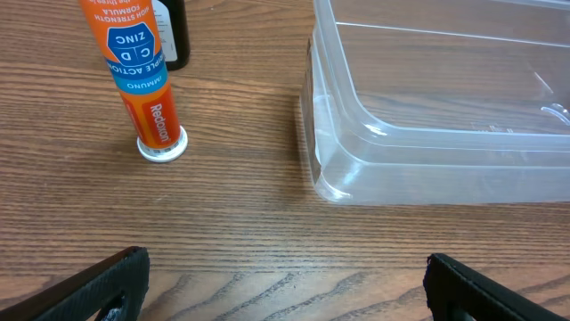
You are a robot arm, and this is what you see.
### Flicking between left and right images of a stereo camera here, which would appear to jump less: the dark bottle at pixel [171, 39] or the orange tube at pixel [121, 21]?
the dark bottle

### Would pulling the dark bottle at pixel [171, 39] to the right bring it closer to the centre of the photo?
yes

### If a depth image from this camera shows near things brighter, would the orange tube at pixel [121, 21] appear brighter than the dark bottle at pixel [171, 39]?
yes

